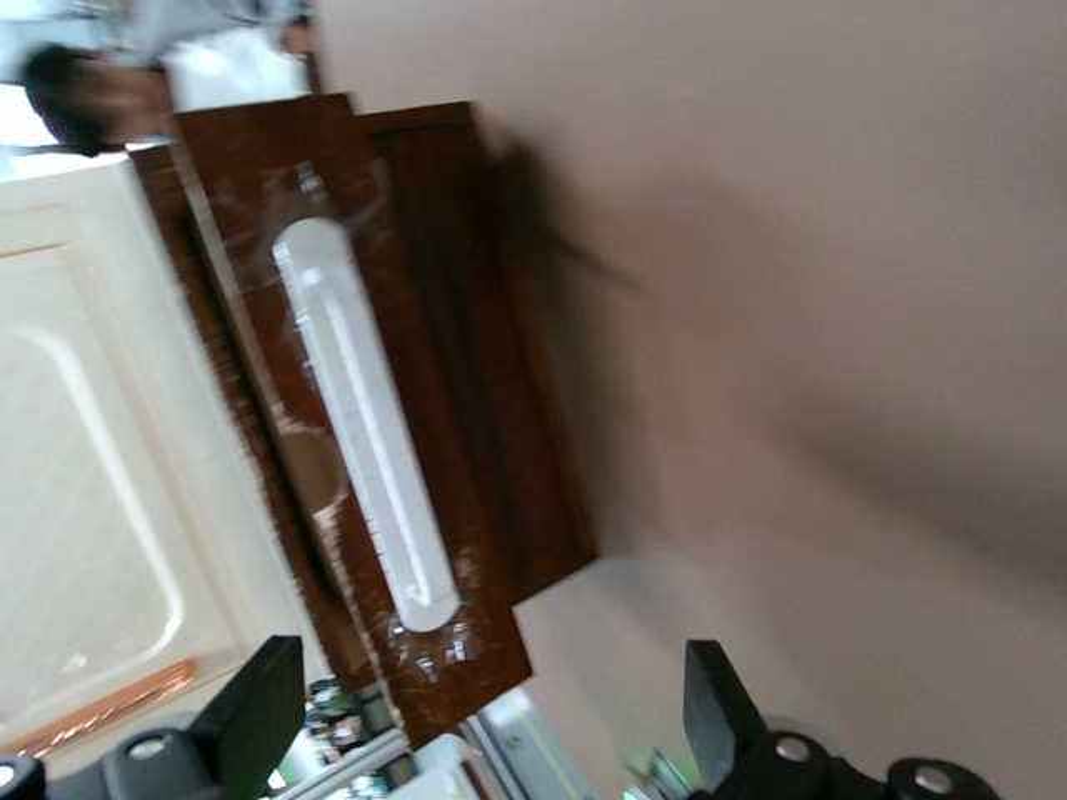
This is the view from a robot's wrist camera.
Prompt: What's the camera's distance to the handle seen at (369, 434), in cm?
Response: 30.8 cm or so.

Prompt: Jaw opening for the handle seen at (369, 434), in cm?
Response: 3.4 cm wide.

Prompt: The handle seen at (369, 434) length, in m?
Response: Around 0.220 m, longest side.

